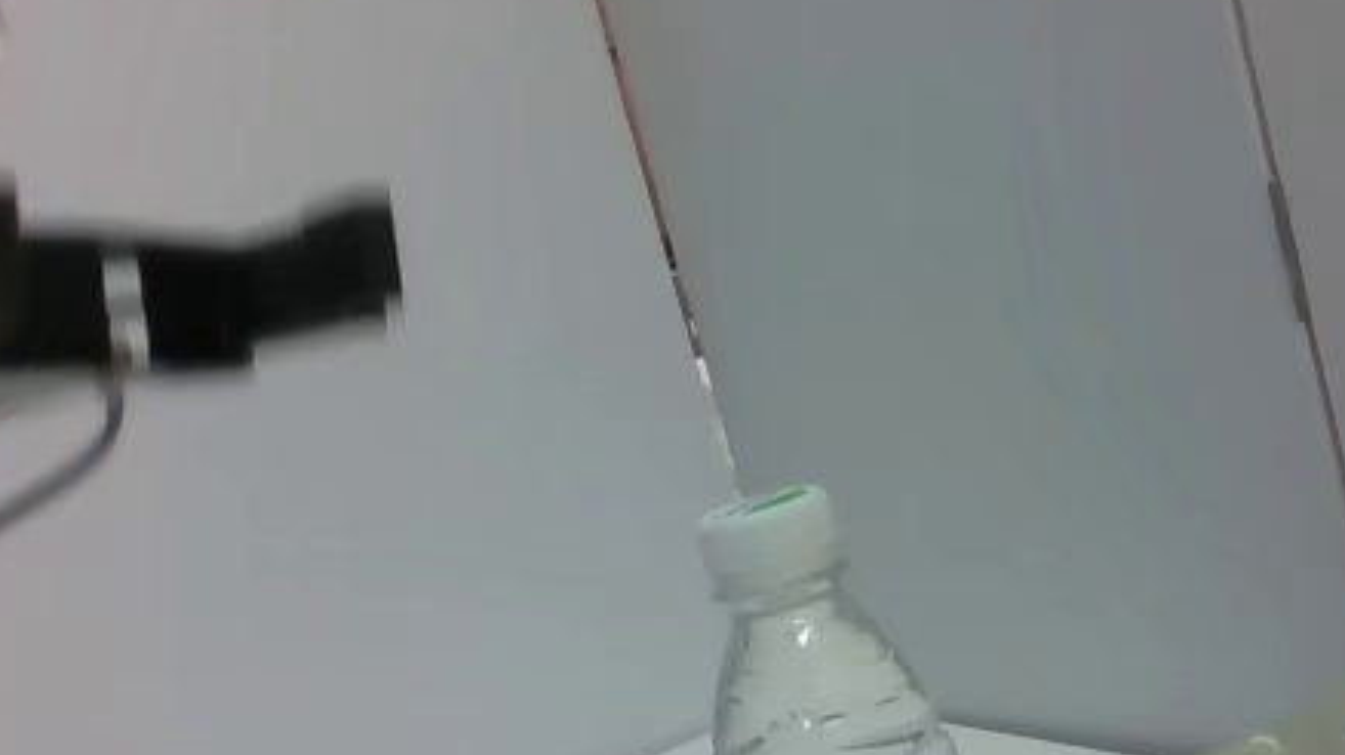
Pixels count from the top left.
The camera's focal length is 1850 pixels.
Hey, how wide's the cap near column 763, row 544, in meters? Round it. ~0.02 m.
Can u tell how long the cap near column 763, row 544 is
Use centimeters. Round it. ~3 cm.
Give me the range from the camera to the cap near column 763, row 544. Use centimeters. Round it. ~43 cm.
